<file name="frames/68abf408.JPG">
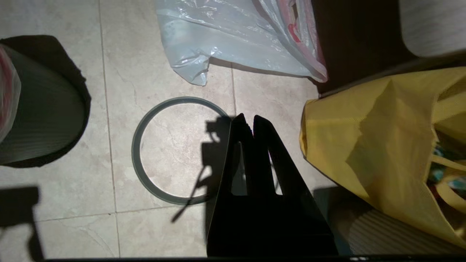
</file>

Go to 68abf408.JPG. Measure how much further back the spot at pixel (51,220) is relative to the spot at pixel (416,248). 6.8 in
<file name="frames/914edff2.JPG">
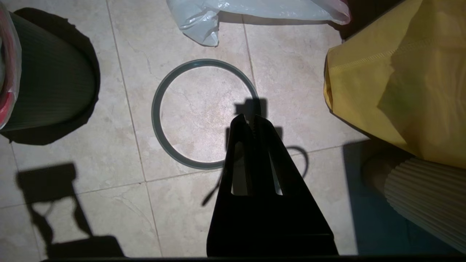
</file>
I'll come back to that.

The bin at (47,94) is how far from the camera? 15.5 in
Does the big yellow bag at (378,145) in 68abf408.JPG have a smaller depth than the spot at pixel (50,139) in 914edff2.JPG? Yes
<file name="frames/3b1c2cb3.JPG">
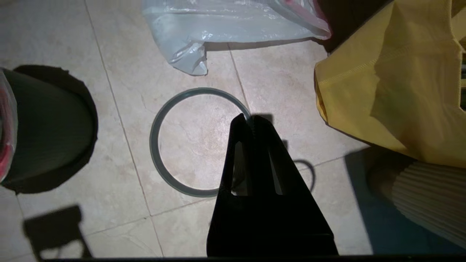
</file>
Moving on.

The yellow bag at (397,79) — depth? 13.4 in
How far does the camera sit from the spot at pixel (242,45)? 22.1 in
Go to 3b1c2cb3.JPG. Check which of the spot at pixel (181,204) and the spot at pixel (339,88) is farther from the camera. The spot at pixel (181,204)
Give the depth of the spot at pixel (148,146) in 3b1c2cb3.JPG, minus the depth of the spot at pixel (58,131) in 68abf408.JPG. 4.2 in
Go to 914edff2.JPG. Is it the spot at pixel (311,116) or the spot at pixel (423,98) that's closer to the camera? The spot at pixel (423,98)
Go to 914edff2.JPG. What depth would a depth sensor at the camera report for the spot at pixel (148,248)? 23.2 in
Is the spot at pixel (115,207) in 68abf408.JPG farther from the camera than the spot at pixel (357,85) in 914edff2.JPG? Yes
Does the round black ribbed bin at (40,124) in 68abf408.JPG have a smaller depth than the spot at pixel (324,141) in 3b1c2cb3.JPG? Yes
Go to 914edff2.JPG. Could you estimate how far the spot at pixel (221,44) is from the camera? 21.6 in
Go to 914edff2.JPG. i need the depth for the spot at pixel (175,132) 22.2 in
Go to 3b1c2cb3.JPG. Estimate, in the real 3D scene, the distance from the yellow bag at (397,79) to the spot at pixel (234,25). 12.9 in
